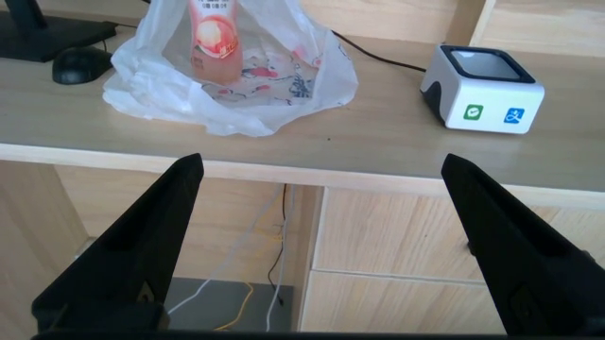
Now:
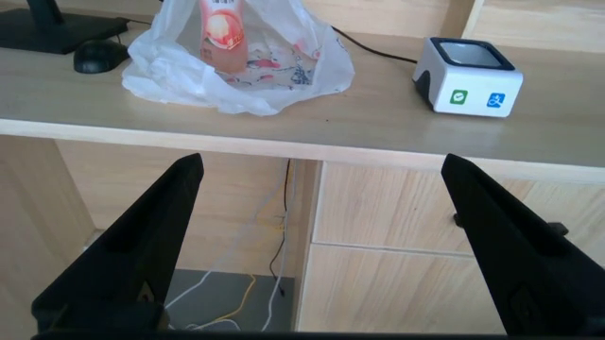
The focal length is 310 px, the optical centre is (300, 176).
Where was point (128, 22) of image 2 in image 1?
[116, 26]
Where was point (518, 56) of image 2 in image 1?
[530, 62]
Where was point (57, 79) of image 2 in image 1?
[32, 92]
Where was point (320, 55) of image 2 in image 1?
[321, 63]
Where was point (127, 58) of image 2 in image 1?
[110, 67]
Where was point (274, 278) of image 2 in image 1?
[273, 287]
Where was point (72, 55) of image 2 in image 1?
[51, 64]
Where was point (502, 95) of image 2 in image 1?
[521, 111]
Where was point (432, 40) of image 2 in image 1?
[442, 48]
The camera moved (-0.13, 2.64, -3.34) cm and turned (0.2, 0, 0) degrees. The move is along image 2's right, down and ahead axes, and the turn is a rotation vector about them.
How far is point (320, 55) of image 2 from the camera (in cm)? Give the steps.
Match in image 1: (321, 63)
Lens distortion: small
With the camera's turn undone = (321, 63) rotated by (-0.2, 0, 0) degrees = (321, 64)
Parallax in y = 64 − 55 = 9 px, too small to triangulate
Depth ≈ 41.2 cm
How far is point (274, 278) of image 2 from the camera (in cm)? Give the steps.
Match in image 1: (273, 287)
Lens distortion: small
With the camera's turn undone = (273, 287) rotated by (-0.2, 0, 0) degrees = (273, 288)
Parallax in y = 288 − 278 = 10 px
Pixels from centre = 288 − 176 = 112 px
Depth = (focal length × move down − pixels from centre × move ahead) / parallax = (310 × 2.64 − 112 × (-3.34)) / 10 = (818.4 − (-374.08)) / 10 = 1192.48 / 10 = 119.2 cm
